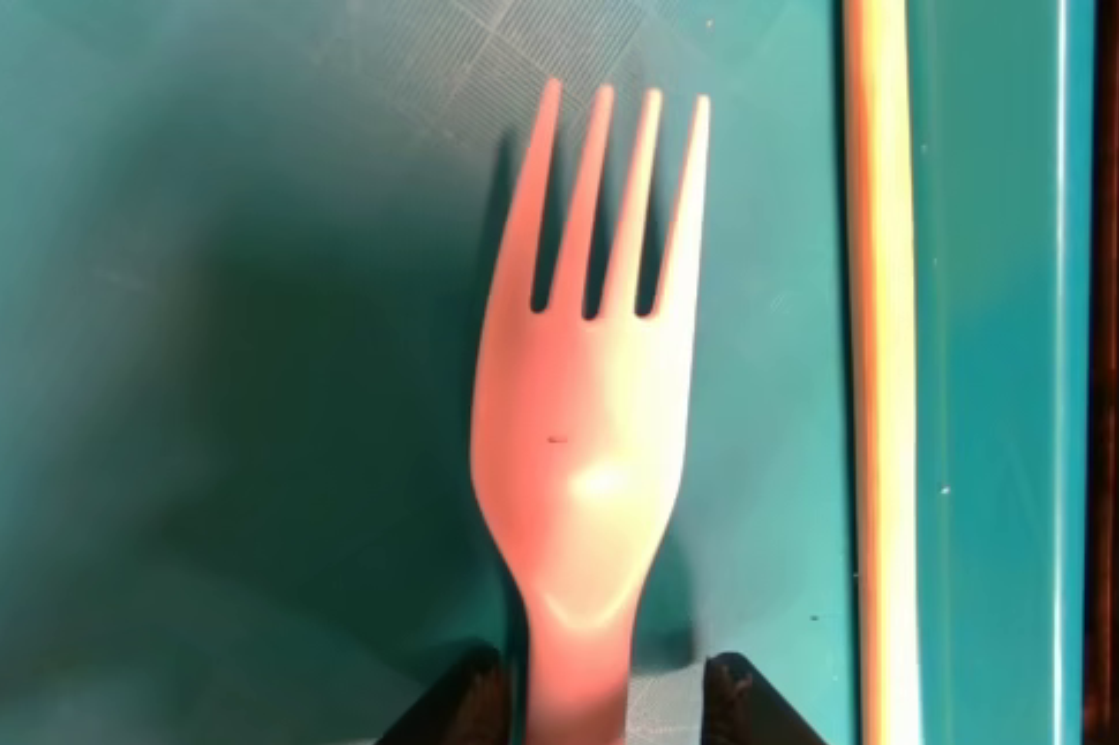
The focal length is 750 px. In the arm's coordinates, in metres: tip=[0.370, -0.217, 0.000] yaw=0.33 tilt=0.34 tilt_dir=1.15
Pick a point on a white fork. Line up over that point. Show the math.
White fork: at (582, 379)
Going straight down, the gripper lands at: (598, 683)
Error right in the picture ≈ -0.003 m
Error up in the picture ≈ 0.040 m
Picture right, in the arm's axes = (cos(yaw), sin(yaw)) = (cos(0.33), sin(0.33)) = (0.946, 0.324)
Picture up, in the arm's axes = (-sin(yaw), cos(yaw)) = (-0.324, 0.946)
Move = error right * picture right + error up * picture up = -0.003 * (0.946, 0.324) + 0.040 * (-0.324, 0.946) = (-0.016, 0.037) m
New position = tip + move = (0.370, -0.217) + (-0.016, 0.037) = (0.354, -0.180) m
Length of the move = sqrt((-0.016)^2 + 0.037^2) = 0.040 m
Lined up before the move (within 0.02 m)? 0.040 >= 0.02, so no
